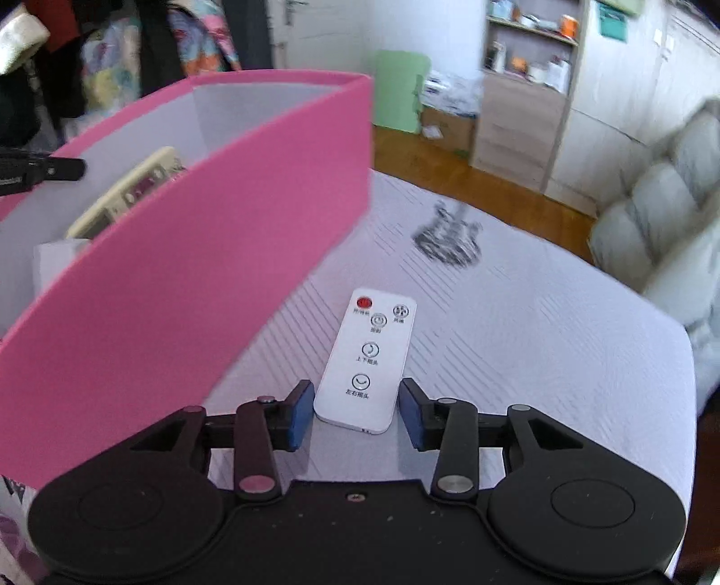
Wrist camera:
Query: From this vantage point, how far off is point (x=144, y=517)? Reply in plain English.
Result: Depth: 41 mm.
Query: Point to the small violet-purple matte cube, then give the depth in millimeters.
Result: The camera can't see the small violet-purple matte cube from here.
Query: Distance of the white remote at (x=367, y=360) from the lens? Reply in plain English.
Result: 176 mm, roughly.
